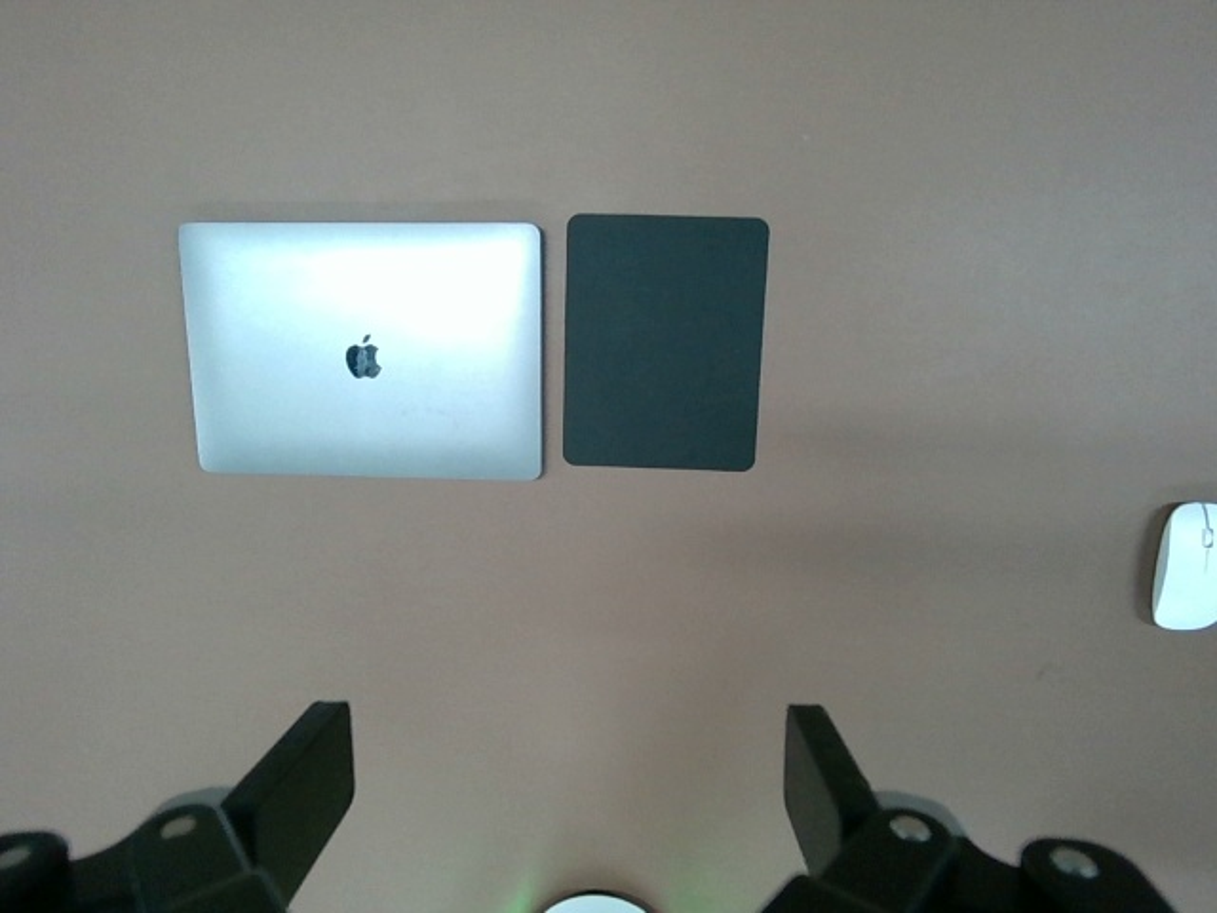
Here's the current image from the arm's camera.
[request] Tapping the laptop at x=373, y=347 on its left edge sends it which way, away from the centre or toward the centre of the image?
[reply] Toward the centre
[request] Going from the bottom of the image toward the top, which do you get to later: the mouse at x=1185, y=579 or the laptop at x=373, y=347?
[reply] The laptop
[request] If the mouse at x=1185, y=579 tows the laptop at x=373, y=347 behind it, which way is the pair heading in the image, right or left?
[reply] Right
[request] After rotating the image 180 degrees, would the mouse at x=1185, y=579 be shown higher than the laptop at x=373, y=347?
[reply] Yes
